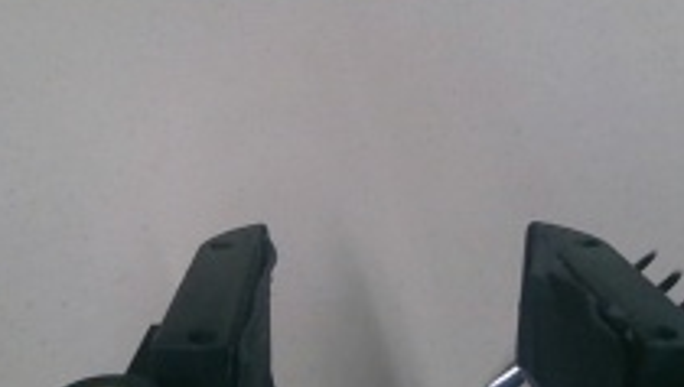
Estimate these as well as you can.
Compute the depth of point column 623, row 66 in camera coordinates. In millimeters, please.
Roughly 174 mm from the viewpoint.
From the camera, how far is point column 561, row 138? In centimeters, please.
Somewhere near 16.7 cm.
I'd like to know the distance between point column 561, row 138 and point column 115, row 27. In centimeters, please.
It's about 11.2 cm.
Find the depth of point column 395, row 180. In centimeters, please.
About 16.3 cm.
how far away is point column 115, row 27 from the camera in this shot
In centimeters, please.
Roughly 17.9 cm from the viewpoint.
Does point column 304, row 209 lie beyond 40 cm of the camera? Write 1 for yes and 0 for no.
0
